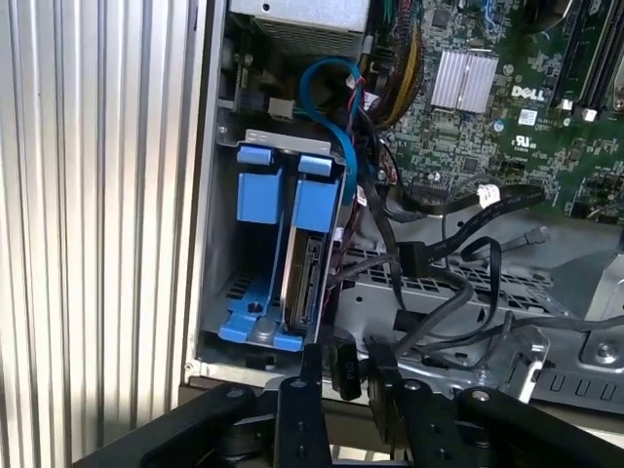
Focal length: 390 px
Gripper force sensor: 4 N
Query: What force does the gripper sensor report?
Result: 4 N
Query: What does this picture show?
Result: A black robot gripper is working over an open computer case with a green circuit board, blue drive brackets and many cables, beside a ridged metallic surface.
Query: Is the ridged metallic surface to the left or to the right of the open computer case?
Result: Left
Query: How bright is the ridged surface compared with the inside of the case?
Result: Brighter, with shiny highlights
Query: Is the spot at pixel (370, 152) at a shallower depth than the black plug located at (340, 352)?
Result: No.
